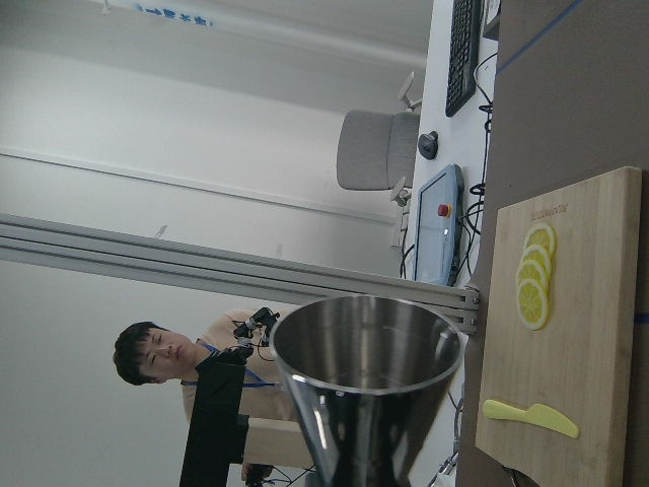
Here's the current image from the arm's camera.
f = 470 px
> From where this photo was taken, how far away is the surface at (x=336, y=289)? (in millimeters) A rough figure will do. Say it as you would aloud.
six hundred eighty-two millimetres
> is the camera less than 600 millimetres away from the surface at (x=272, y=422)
no
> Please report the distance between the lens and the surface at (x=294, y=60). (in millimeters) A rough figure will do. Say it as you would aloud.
two thousand nine hundred one millimetres
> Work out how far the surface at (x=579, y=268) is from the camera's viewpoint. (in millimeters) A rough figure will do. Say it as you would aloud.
four hundred eighty-nine millimetres
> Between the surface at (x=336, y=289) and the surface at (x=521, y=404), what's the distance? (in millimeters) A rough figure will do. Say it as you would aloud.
two hundred seventy-nine millimetres
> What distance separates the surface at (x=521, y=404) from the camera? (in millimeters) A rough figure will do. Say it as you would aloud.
five hundred forty-six millimetres
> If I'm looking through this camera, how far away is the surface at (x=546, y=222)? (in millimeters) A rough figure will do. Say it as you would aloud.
five hundred sixty millimetres
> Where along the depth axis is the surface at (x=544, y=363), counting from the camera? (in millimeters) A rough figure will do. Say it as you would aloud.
five hundred twenty millimetres
